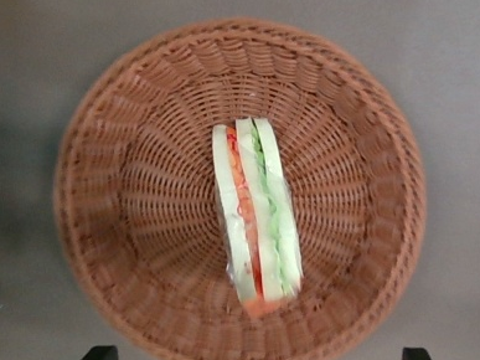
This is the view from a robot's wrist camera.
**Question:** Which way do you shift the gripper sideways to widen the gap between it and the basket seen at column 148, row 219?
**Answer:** Right.

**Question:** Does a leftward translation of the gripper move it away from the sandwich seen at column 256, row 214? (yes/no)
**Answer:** No.

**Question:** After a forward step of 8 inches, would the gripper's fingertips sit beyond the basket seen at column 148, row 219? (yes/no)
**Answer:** No.

